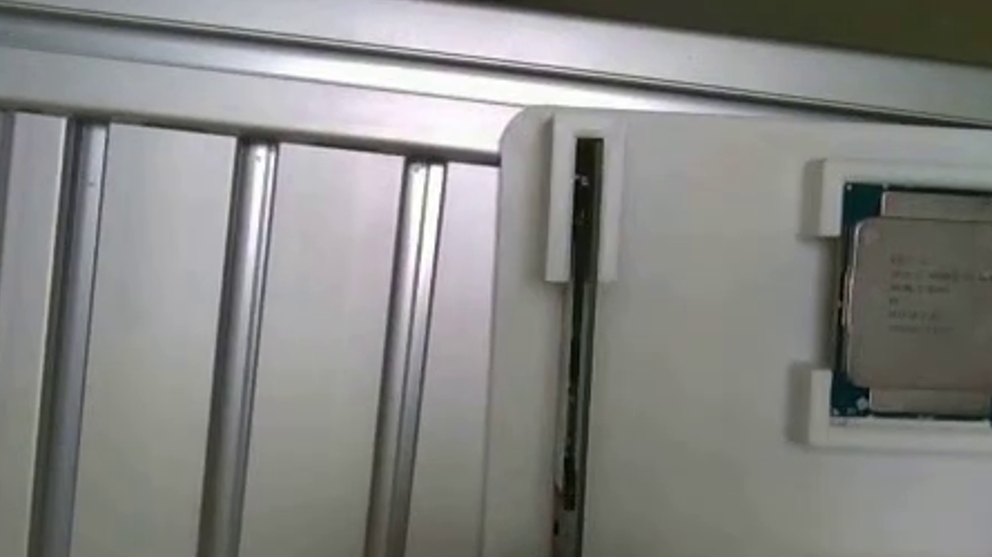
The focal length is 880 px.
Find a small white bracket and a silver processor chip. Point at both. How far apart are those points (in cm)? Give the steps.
Small white bracket: pixel (569, 128), depth: about 17.8 cm
Silver processor chip: pixel (937, 330), depth: about 19.1 cm
Difference in the image plane: about 9.2 cm
Depth difference = 19.1 - 17.8 = 1.3 cm
Straight-line distance = sqrt(difference in the image plane^2 + depth difference^2) = sqrt(9.2^2 + 1.3^2) = 9.3 cm
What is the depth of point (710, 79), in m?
0.210
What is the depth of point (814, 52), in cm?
21.1
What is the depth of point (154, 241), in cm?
20.6
